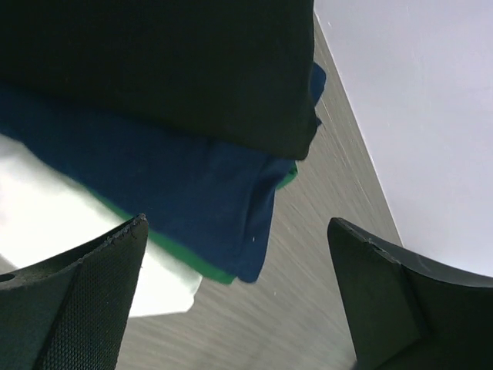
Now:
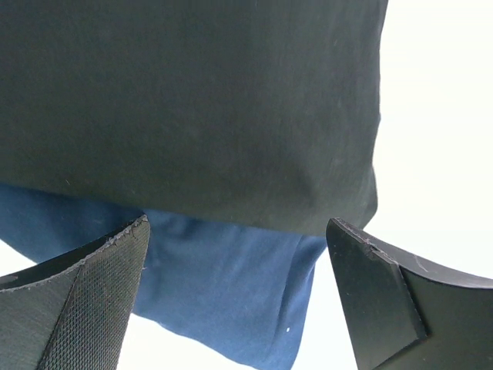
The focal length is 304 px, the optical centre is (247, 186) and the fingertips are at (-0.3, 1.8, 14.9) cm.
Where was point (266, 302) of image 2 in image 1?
[233, 213]
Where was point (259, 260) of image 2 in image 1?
[225, 176]
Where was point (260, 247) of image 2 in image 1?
[226, 166]
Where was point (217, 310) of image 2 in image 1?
[192, 212]
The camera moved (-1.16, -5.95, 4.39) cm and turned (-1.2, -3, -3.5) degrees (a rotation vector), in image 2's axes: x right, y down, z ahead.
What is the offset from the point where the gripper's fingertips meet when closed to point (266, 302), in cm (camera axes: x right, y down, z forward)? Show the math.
Same point in image 1: (233, 213)
Lens distortion: small
Without the rotation = (233, 213) rotated by (1.2, 3, 3.5) degrees = (248, 206)
Disparity in y = 206 - 302 = -96 px
Pixels from centre = 206 - 186 = 20 px
Depth = (focal length * move down - pixels from centre * move ahead) / disparity = (304 * (-5.95) - 20 * 4.39) / (-96) = (-1808.8 - 87.8) / (-96) = -1896.6 / (-96) = 19.8 cm
Right of the camera = (x - centre x) * depth / focal length = (266 - 247) * 19.8 / 304 = 1.2 cm
Down from the camera = (y - centre y) * depth / focal length = (302 - 186) * 19.8 / 304 = 7.6 cm
From the fingertips = (right, down, depth) - fingertips = (1.2, 7.6, 19.8) - (-0.3, 1.8, 14.9) = (1.5, 5.8, 4.9) cm
If I closed now, would that point be between the fingertips? no
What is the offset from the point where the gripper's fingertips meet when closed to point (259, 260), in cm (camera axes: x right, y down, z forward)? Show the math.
Same point in image 1: (225, 176)
Lens distortion: small
Without the rotation = (225, 176) rotated by (1.2, 3, 3.5) degrees = (242, 169)
Disparity in y = 169 - 260 = -91 px
Pixels from centre = 169 - 186 = -17 px
Depth = (focal length * move down - pixels from centre * move ahead) / disparity = (304 * (-5.95) - (-17) * 4.39) / (-91) = (-1808.8 - (-74.63)) / (-91) = -1734.17 / (-91) = 19.1 cm
Right of the camera = (x - centre x) * depth / focal length = (259 - 247) * 19.1 / 304 = 0.8 cm
Down from the camera = (y - centre y) * depth / focal length = (260 - 186) * 19.1 / 304 = 4.6 cm
From the fingertips = (right, down, depth) - fingertips = (0.8, 4.6, 19.1) - (-0.3, 1.8, 14.9) = (1.1, 2.8, 4.2) cm
If I closed now, would that point be between the fingertips? no
